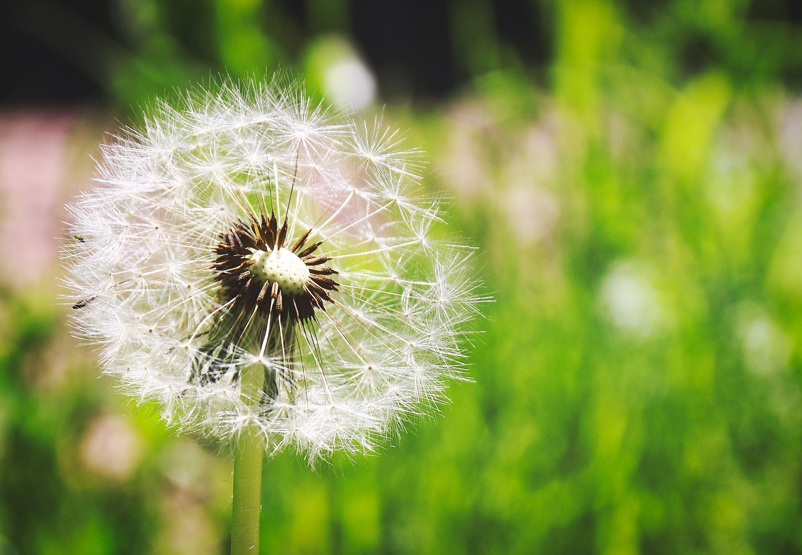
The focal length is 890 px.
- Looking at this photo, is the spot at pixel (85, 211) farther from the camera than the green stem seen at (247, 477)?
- Yes
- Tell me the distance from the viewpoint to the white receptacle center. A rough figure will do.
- 88 mm
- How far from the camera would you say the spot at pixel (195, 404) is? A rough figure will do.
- 90 mm
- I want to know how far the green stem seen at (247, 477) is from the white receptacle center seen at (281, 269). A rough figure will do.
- 21 mm
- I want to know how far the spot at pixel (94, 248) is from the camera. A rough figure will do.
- 102 mm
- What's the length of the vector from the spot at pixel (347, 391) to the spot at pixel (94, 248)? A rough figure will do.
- 34 mm
